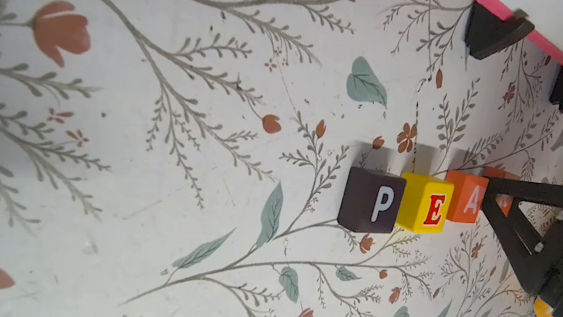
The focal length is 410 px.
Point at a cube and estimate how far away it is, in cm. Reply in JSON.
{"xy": [469, 186], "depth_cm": 25.3}
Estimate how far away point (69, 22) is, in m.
0.120
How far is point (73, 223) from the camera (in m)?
0.137
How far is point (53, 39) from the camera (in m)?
0.118
